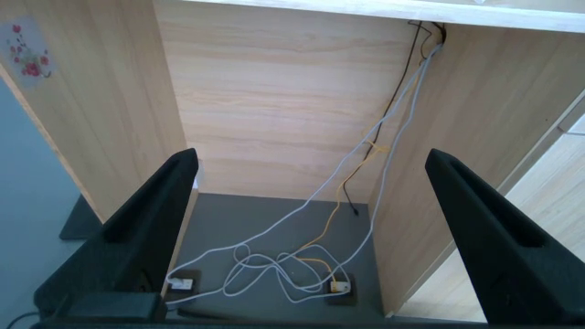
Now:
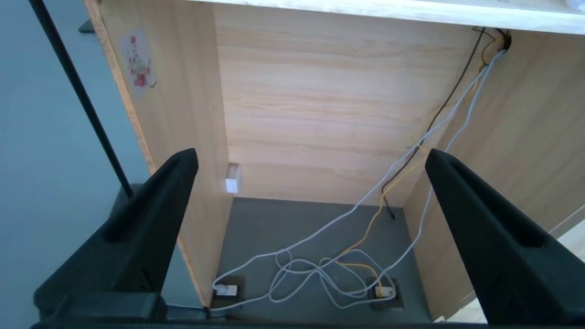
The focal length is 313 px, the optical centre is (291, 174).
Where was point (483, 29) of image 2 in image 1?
[420, 23]
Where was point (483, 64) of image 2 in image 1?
[422, 58]
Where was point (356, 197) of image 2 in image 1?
[319, 193]
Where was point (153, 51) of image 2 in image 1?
[51, 42]
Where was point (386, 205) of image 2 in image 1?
[347, 201]
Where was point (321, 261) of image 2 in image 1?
[279, 256]
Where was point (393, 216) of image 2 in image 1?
[356, 212]
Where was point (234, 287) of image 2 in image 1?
[189, 281]
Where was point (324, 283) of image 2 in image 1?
[279, 278]
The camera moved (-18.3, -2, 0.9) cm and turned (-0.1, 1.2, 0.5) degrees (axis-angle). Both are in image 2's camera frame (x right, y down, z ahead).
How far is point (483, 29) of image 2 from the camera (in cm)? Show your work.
Same point in image 1: (420, 23)
Lens distortion: small
With the camera's turn undone = (420, 23) rotated by (0.1, -1.2, -0.5) degrees = (411, 22)
Disparity in x = 411 - 483 = -72 px
Pixels from centre = 411 - 291 = 120 px
Depth = (focal length · move right - pixels from centre · move ahead) / disparity = (313 · (-18.3) - 120 · 0.9) / (-72) = (-5727.9 - 108) / (-72) = -5835.9 / (-72) = 81.1 cm
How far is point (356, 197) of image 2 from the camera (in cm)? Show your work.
Same point in image 1: (319, 193)
Lens distortion: small
With the camera's turn undone = (319, 193) rotated by (0.1, -1.2, -0.5) degrees = (313, 192)
Disparity in x = 313 - 356 = -43 px
Pixels from centre = 313 - 291 = 22 px
Depth = (focal length · move right - pixels from centre · move ahead) / disparity = (313 · (-18.3) - 22 · 0.9) / (-43) = (-5727.9 - 19.8) / (-43) = -5747.7 / (-43) = 133.7 cm
